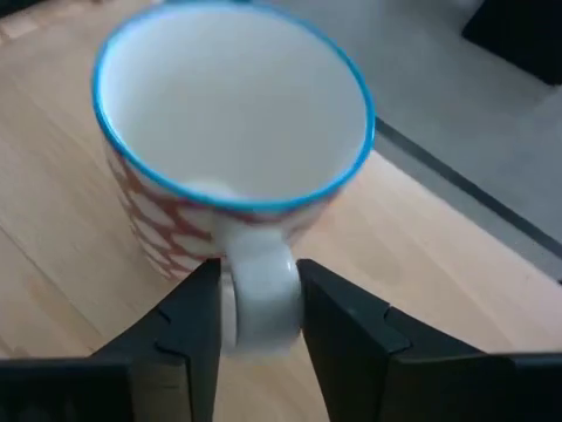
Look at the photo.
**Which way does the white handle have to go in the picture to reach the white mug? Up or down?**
up

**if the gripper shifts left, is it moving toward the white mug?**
Yes.

